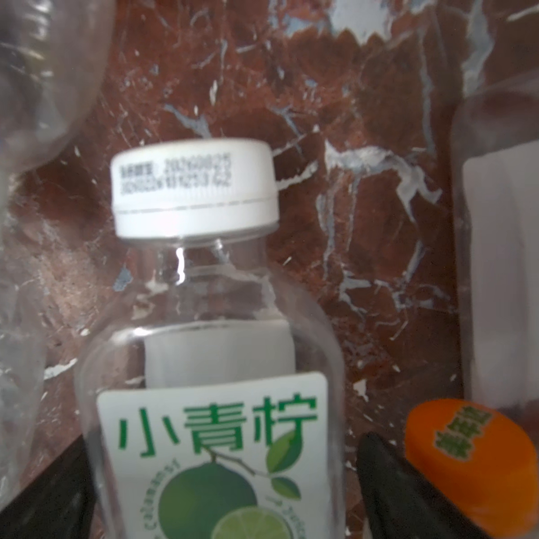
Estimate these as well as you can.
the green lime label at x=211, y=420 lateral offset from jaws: left by 2 millimetres
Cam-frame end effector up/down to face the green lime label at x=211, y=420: up
